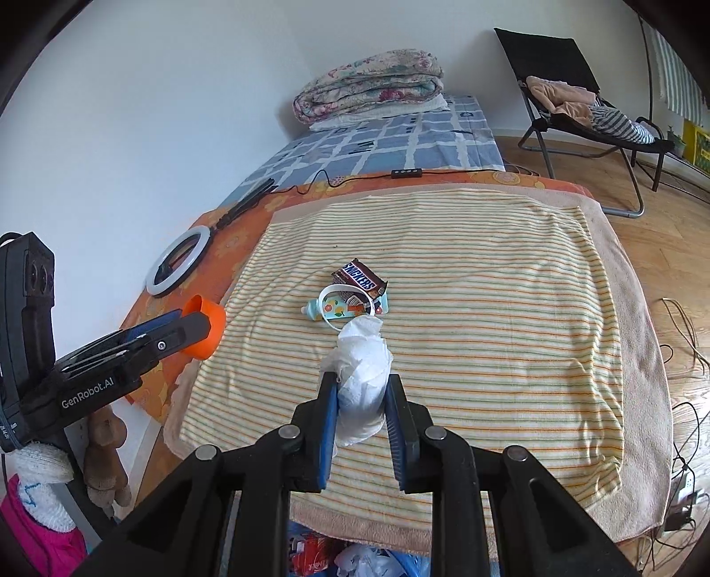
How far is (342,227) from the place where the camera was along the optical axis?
0.45 metres

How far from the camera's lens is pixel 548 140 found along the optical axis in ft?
3.83

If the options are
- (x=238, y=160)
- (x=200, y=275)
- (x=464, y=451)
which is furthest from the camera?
(x=238, y=160)

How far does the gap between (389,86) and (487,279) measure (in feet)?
3.84

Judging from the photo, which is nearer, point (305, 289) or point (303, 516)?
point (303, 516)

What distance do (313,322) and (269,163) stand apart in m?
1.06

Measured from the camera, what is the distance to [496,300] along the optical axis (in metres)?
0.29

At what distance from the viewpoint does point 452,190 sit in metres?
0.42

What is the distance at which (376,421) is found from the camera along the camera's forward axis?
0.12 m

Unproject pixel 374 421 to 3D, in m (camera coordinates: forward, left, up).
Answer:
(0.118, -0.008, -0.052)

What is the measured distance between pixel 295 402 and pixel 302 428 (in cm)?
22.2

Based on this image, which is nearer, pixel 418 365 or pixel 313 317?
pixel 418 365

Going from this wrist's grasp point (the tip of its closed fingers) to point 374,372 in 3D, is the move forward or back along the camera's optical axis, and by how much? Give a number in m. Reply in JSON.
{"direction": "back", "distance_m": 0.018}

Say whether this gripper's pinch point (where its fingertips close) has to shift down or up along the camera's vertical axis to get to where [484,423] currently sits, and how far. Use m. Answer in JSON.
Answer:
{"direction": "down", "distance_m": 0.070}

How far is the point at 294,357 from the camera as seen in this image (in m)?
0.32

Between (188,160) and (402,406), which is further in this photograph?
(188,160)

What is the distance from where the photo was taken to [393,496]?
201mm

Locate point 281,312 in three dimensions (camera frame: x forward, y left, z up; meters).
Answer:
(0.374, 0.107, -0.006)

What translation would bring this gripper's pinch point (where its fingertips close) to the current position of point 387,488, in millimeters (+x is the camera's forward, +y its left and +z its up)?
(78, -26, -127)

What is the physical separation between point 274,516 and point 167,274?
2.547ft

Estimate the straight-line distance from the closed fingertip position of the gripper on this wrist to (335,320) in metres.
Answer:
0.21

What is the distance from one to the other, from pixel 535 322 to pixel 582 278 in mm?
114

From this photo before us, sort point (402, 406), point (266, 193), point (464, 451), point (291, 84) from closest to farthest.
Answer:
1. point (464, 451)
2. point (402, 406)
3. point (266, 193)
4. point (291, 84)

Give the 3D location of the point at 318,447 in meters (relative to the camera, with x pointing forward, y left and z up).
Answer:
(0.072, 0.011, -0.040)

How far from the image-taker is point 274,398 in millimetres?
295

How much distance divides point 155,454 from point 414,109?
1761 millimetres

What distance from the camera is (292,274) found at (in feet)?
1.35
